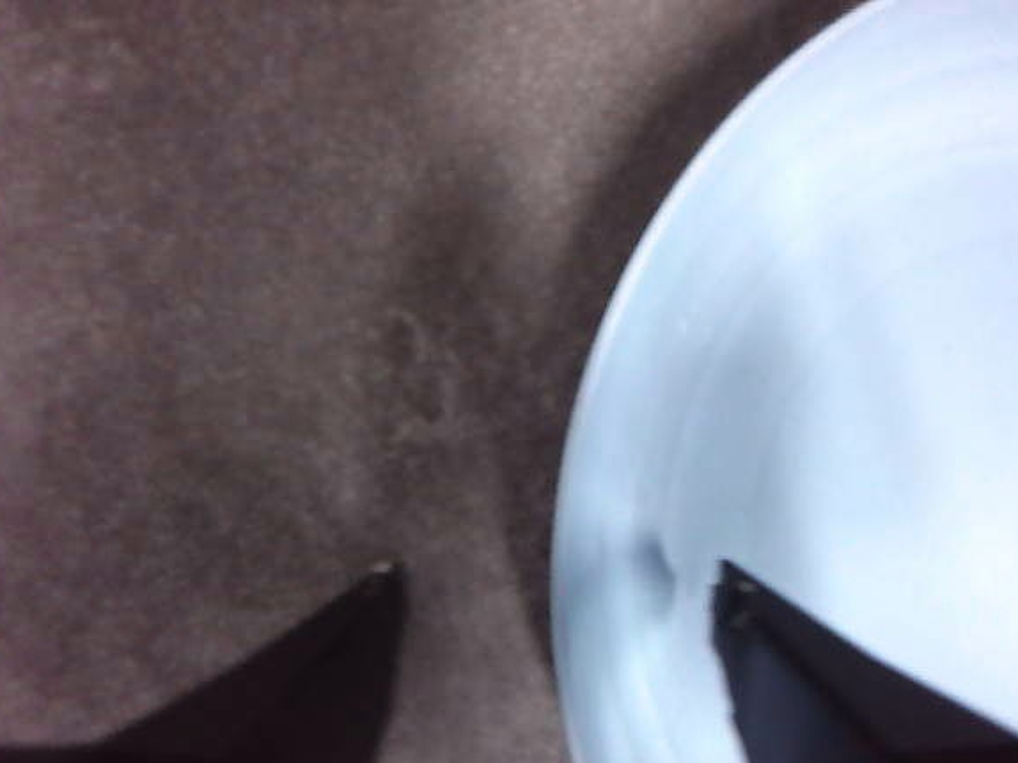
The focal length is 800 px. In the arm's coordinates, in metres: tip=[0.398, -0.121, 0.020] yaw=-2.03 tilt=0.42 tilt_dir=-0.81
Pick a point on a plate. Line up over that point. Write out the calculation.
Plate: at (846, 391)
Going straight down, the gripper lands at: (555, 588)
Error right in the picture: about 0.055 m
Error up in the picture: about 0.034 m
Picture right, in the arm's axes = (cos(yaw), sin(yaw)) = (cos(-2.03), sin(-2.03)) = (-0.443, -0.896)
Picture up, in the arm's axes = (-sin(yaw), cos(yaw)) = (0.896, -0.443)
Move = error right * picture right + error up * picture up = 0.055 * (-0.443, -0.896) + 0.034 * (0.896, -0.443) = (0.006, -0.064) m
Target = tip + move = (0.398, -0.121) + (0.006, -0.064) = (0.404, -0.185) m
Length of the move = sqrt(0.006^2 + (-0.064)^2) = 0.064 m
Already lined up (within 0.02 m)? 0.064 >= 0.02, so no
